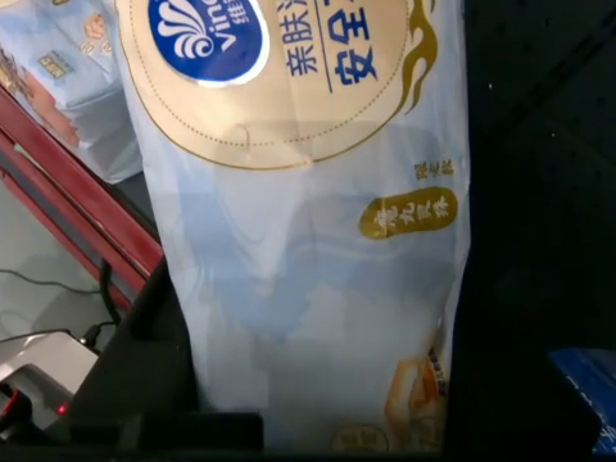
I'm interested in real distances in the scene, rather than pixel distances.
The point at (95, 209) lies at a distance from the point at (499, 57) of about 0.36 meters.
Of the two, the point at (534, 21) and the point at (475, 144), the farther is the point at (475, 144).
Between the point at (499, 57) and the point at (143, 383), the one that lies farther from the camera is the point at (499, 57).
The camera is separated from the point at (95, 209) by 0.34 meters.
The camera is separated from the point at (25, 381) by 0.87 meters.
From the point at (534, 21) to the point at (529, 243) it is 0.18 meters.
The point at (529, 243) is at a depth of 0.39 meters.
